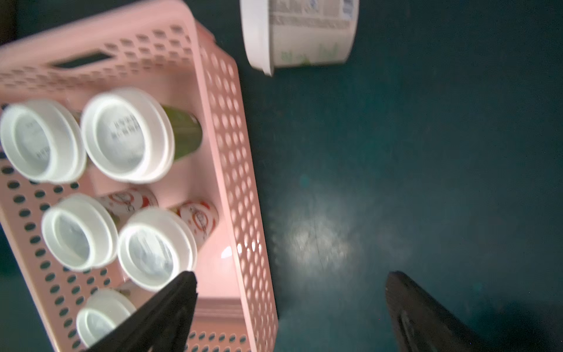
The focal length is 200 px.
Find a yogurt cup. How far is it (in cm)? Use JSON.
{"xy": [294, 32], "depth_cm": 14.7}
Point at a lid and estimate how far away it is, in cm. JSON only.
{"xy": [79, 230], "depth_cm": 19.4}
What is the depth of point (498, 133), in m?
0.178
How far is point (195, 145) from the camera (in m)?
0.217
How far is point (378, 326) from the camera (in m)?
0.238
